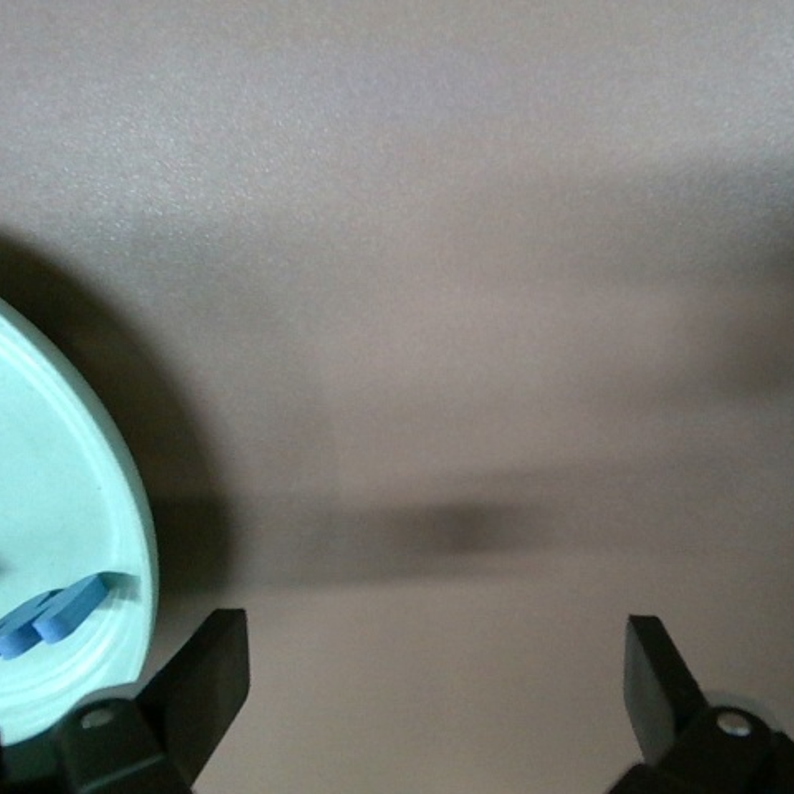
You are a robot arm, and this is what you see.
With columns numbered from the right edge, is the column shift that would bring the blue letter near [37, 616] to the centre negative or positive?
negative
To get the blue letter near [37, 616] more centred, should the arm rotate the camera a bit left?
yes
